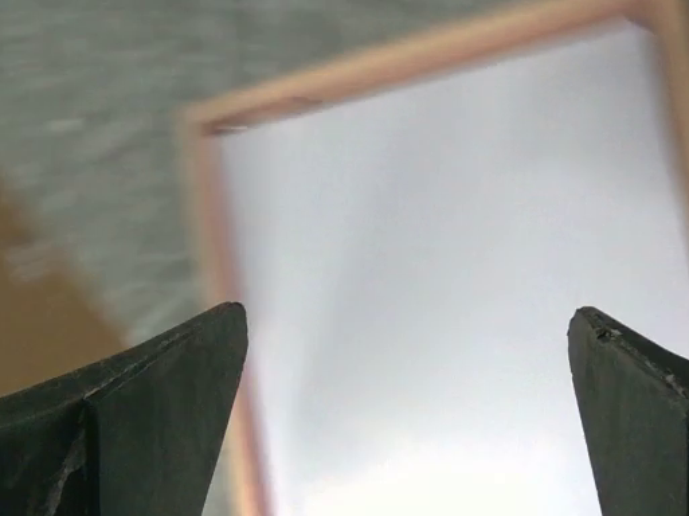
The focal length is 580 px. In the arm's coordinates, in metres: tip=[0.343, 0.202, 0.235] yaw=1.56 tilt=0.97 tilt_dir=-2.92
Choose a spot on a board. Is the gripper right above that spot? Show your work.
Board: at (460, 186)
Going straight down, the gripper lands at: (535, 295)
Error right in the picture ≈ -0.047 m
Error up in the picture ≈ 0.068 m
Picture right, in the arm's axes = (cos(yaw), sin(yaw)) = (cos(1.56), sin(1.56)) = (0.011, 1.000)
Picture up, in the arm's axes = (-sin(yaw), cos(yaw)) = (-1.000, 0.011)
Move = error right × picture right + error up × picture up = -0.047 × (0.011, 1.000) + 0.068 × (-1.000, 0.011) = (-0.069, -0.046) m
Goal = tip + move = (0.343, 0.202) + (-0.069, -0.046) = (0.274, 0.156) m
Length of the move = √((-0.069)² + (-0.046)²) = 0.083 m
Lined up (within 0.02 m)? 0.083 ≥ 0.02, so no
